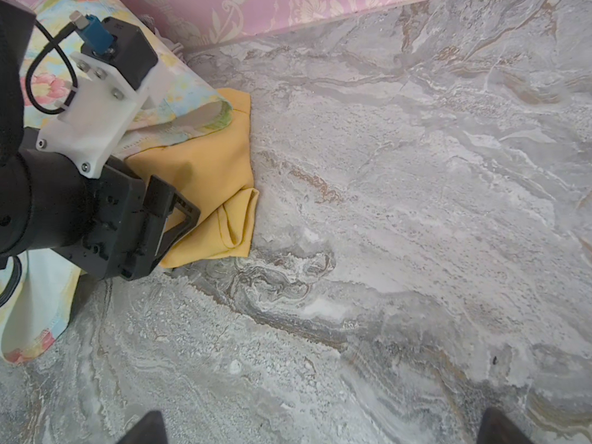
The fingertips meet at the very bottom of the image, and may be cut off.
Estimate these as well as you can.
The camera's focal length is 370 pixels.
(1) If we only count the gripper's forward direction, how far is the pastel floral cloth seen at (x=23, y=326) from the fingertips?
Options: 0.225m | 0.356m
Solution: 0.225m
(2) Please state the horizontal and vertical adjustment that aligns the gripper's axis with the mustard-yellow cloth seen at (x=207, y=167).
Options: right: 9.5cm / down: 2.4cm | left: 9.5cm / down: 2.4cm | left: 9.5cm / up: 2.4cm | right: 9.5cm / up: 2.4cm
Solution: left: 9.5cm / down: 2.4cm
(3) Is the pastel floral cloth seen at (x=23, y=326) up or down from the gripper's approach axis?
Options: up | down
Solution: down
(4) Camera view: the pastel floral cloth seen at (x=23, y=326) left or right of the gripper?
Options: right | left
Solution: left
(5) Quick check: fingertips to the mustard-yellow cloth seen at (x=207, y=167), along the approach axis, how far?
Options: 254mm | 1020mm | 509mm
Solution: 254mm
